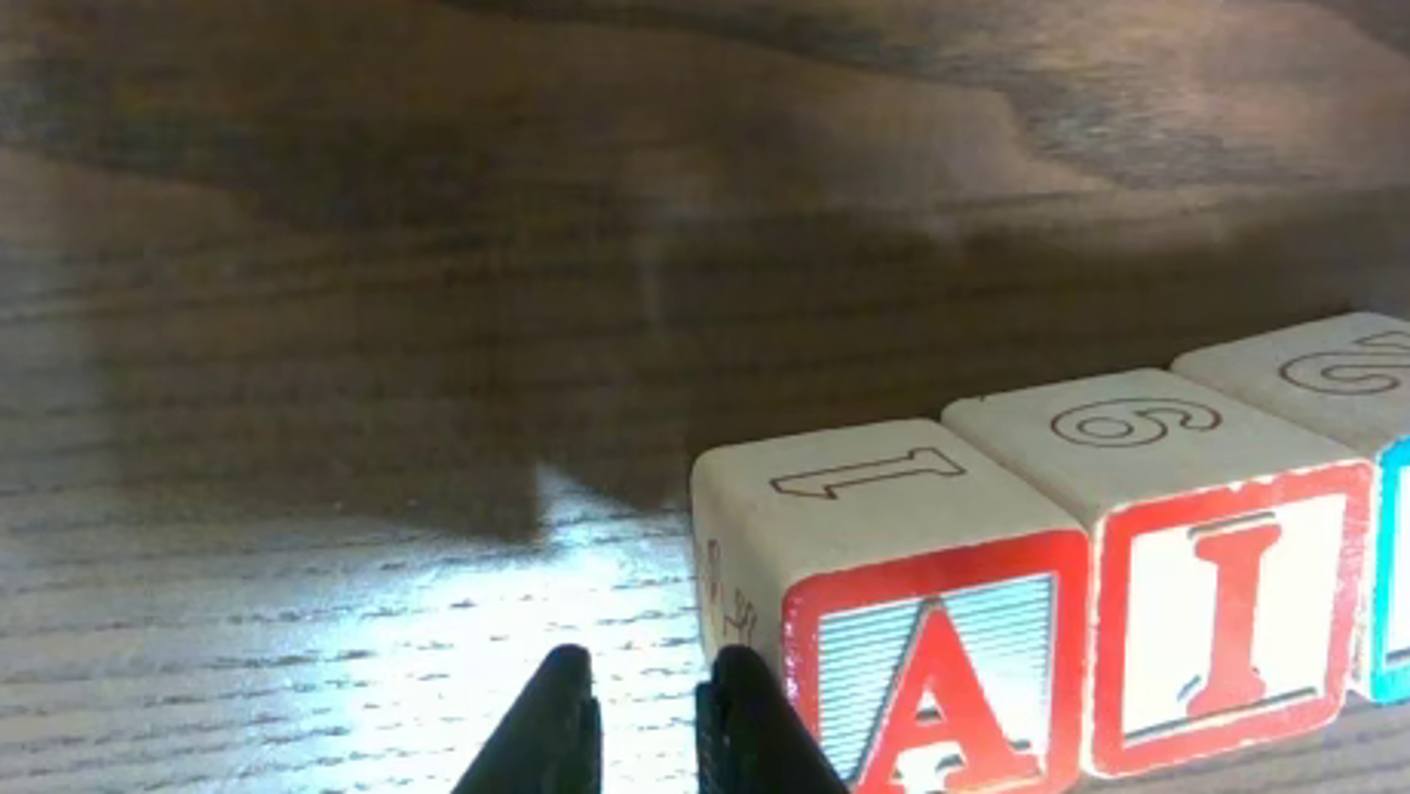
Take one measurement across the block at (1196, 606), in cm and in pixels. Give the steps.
True size ≈ 4.0 cm
Edges: (1140, 372), (1231, 748)
Size in the image = √((1231 - 1140)² + (748 - 372)²) = 387 px
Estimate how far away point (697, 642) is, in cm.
11.7
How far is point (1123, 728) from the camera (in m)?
0.094
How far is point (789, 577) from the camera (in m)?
0.083
